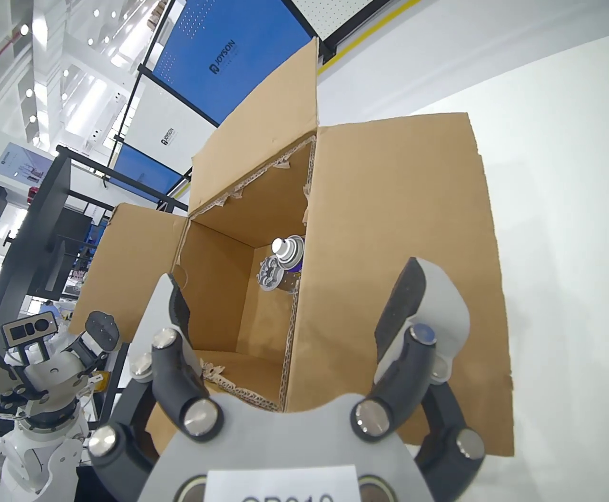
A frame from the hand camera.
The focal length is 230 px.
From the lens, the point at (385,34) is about 60 in away.
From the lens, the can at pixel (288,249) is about 10 in away.
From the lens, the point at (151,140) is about 123 in away.
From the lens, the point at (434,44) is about 47 in away.
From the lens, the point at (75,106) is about 139 in away.
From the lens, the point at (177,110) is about 105 in away.
